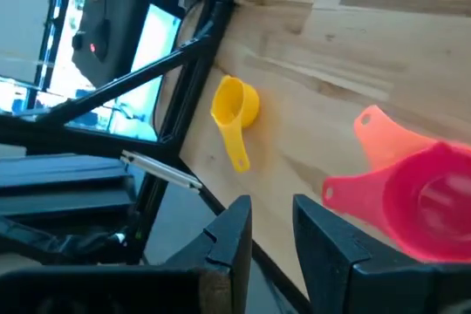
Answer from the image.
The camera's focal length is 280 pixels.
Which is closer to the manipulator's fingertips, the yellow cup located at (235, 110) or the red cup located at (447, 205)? red cup
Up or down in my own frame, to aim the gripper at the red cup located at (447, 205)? down
